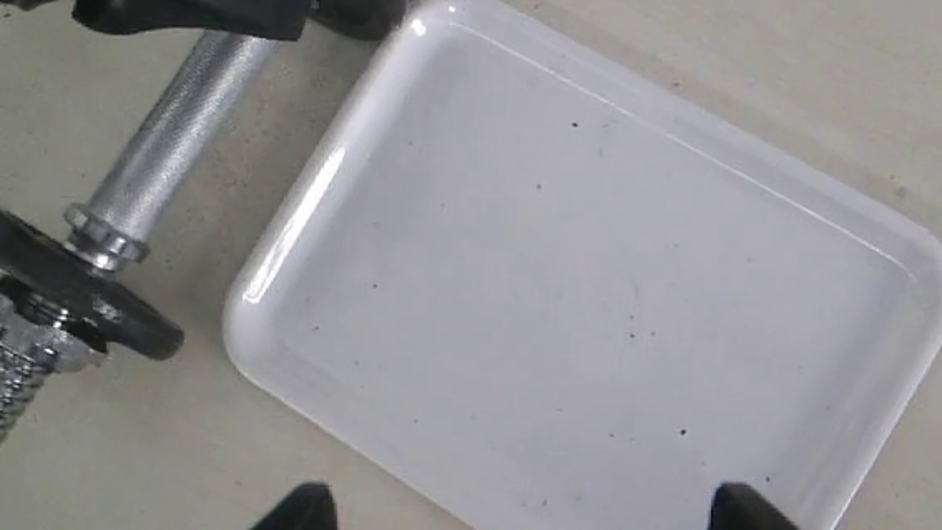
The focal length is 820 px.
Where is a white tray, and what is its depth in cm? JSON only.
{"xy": [570, 303], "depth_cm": 35.0}
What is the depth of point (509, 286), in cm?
35.4
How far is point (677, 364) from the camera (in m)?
0.342
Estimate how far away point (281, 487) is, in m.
0.355
